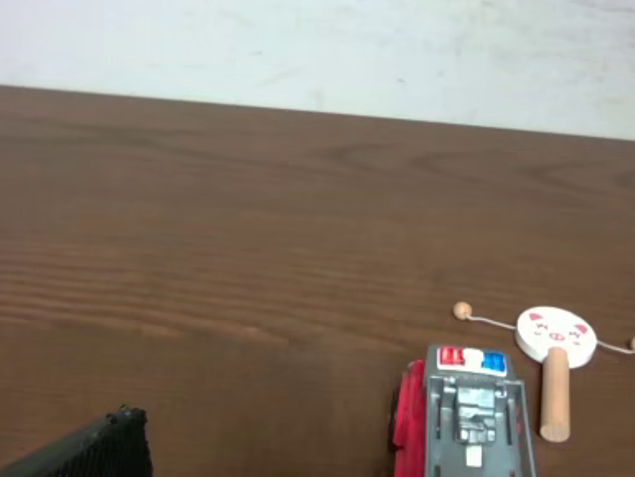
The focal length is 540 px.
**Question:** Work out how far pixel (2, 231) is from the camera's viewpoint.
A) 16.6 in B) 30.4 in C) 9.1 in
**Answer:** A) 16.6 in

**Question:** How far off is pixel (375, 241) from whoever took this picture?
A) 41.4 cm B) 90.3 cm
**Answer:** A) 41.4 cm

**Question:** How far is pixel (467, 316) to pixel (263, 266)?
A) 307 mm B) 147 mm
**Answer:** B) 147 mm

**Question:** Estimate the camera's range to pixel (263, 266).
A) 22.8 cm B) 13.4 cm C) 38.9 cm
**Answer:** C) 38.9 cm

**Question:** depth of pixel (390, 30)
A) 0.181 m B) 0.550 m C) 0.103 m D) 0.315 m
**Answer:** B) 0.550 m

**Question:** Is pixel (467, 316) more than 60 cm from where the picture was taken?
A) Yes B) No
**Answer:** B) No

